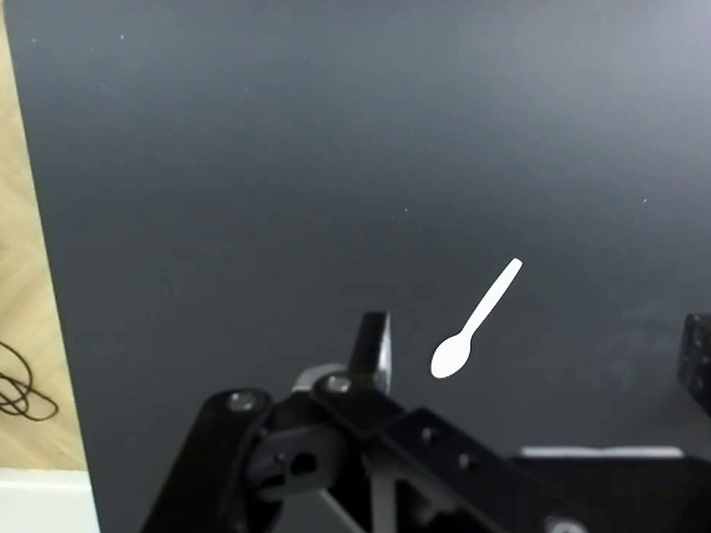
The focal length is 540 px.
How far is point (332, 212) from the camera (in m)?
0.52
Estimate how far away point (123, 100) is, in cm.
49.6
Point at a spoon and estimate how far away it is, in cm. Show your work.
Position in the image: (452, 354)
Opposite edges: (434, 376), (519, 270)
Span in pixels = √((519 − 434)² + (376 − 270)²) = 136 px
Real span ≈ 14.0 cm
Depth = focal length × real span ÷ span in pixels = 540 × 14.0 ÷ 136 = 55.6 cm
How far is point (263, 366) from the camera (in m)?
0.56
